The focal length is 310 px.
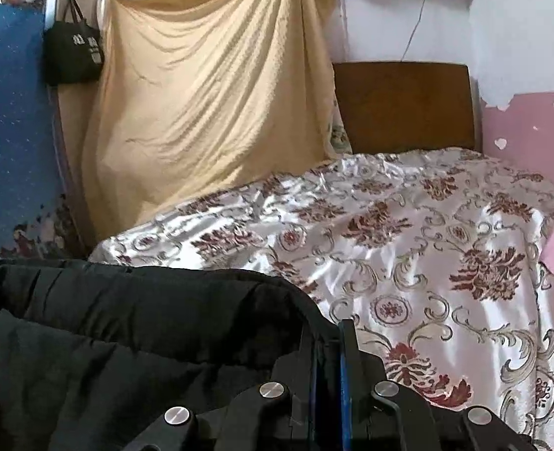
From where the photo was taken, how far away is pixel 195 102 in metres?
1.204

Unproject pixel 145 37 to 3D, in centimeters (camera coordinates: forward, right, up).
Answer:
(127.0, -71.4, 97.4)

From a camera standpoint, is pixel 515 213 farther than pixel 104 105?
No

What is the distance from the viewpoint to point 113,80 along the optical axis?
1.203m

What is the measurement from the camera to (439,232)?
607 millimetres

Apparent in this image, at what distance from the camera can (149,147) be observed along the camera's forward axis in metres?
1.140

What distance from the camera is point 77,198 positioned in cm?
121.7

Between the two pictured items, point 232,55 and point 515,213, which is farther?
point 232,55

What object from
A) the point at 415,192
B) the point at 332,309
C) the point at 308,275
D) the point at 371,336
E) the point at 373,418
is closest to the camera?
the point at 373,418

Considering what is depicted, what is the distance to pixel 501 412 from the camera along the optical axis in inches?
8.39

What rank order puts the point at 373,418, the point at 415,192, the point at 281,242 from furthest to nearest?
the point at 415,192 > the point at 281,242 > the point at 373,418

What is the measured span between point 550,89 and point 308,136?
1087 millimetres

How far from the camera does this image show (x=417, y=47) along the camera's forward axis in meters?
1.283

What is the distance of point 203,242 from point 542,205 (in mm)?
866

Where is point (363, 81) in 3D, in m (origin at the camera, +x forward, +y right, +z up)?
(1.373, 0.408, 0.727)

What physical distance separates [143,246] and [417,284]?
0.592 m

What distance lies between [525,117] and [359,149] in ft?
2.684

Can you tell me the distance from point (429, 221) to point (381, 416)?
684mm

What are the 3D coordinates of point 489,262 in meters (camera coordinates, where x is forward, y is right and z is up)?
(0.461, 0.387, -0.063)

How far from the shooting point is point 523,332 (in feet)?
0.908

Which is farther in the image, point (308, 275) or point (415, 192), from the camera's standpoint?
point (415, 192)

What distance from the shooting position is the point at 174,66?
1.269 metres

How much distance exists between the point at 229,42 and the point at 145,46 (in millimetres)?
462
